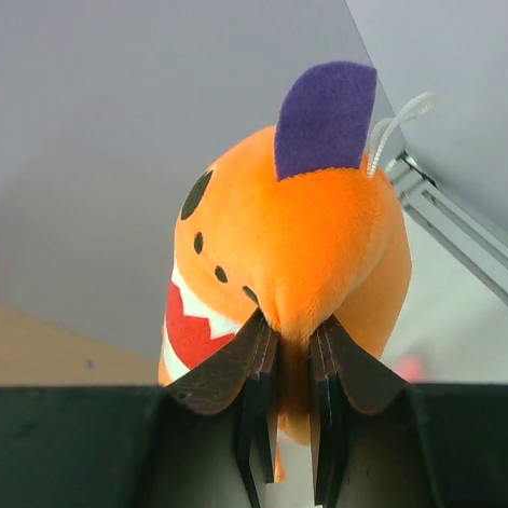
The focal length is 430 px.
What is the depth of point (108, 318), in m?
0.56
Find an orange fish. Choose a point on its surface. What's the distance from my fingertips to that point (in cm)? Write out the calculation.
Where the fingertips would meet: at (287, 311), depth ~ 14.9 cm
Orange fish: at (289, 231), depth ~ 11.9 cm
Ahead = object depth - fingertip depth = 11.9 - 14.9 = -3.0 cm
Right of the fingertips ~ 0.1 cm
Down from the fingertips ~ -2.6 cm
Total distance = sqrt(ahead**2 + right**2 + down**2) = sqrt((-3.0)**2 + 0.1**2 + (-2.6)**2) = 4.0 cm
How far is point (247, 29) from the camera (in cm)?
39.7
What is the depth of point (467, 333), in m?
0.45
